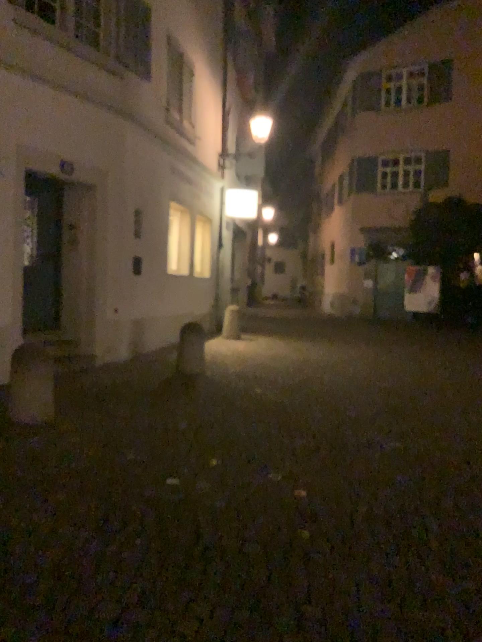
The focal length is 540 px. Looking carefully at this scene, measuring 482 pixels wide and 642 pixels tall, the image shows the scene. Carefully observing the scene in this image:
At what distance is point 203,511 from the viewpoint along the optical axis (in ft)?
10.8

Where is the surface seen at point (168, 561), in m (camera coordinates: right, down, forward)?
(-0.36, 1.24, 2.73)

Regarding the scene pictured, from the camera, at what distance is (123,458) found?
13.2ft

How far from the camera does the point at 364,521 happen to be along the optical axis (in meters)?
3.28

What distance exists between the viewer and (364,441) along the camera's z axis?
4.82 metres

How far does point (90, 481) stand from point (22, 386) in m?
1.54

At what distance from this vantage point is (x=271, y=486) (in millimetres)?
3715

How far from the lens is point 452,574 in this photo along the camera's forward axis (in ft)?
9.08

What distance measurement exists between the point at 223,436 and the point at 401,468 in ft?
4.87

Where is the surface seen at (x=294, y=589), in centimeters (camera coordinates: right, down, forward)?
(25, 129, 254)

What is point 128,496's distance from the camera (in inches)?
134

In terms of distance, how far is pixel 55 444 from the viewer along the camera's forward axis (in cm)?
422

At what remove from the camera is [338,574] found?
2699mm

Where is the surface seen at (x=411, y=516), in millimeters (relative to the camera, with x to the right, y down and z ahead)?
(1066, 1260, 3383)
